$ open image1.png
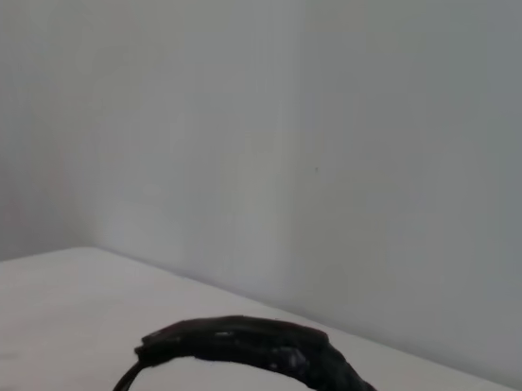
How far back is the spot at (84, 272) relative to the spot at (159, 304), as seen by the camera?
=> 0.119 metres
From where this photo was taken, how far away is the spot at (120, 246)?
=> 0.842 metres
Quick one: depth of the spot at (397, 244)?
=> 0.533 metres
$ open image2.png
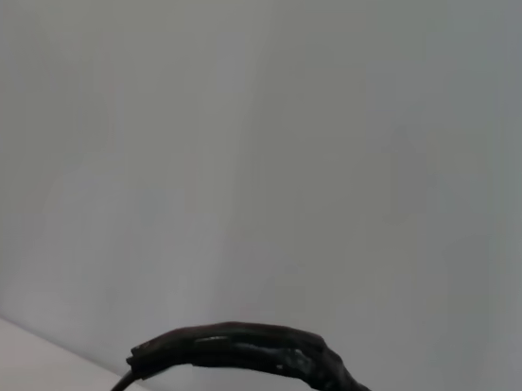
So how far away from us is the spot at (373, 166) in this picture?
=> 0.496 metres
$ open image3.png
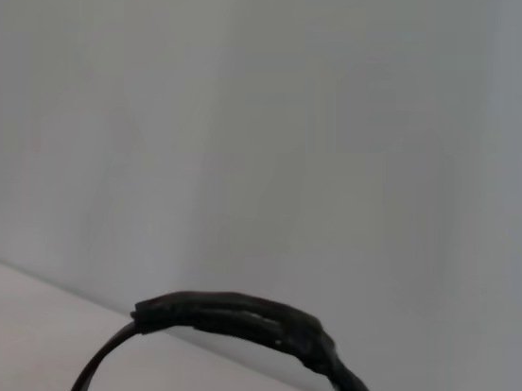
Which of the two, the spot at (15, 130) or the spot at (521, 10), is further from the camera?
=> The spot at (15, 130)
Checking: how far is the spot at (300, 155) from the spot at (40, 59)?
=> 0.406 metres
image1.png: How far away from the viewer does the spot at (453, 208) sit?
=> 0.492 metres
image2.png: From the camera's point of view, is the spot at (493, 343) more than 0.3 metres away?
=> Yes
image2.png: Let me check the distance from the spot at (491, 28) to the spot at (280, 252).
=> 0.262 metres
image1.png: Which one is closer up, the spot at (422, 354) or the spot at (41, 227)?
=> The spot at (422, 354)
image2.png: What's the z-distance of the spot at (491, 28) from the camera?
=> 0.440 metres
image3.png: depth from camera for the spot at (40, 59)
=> 0.745 metres
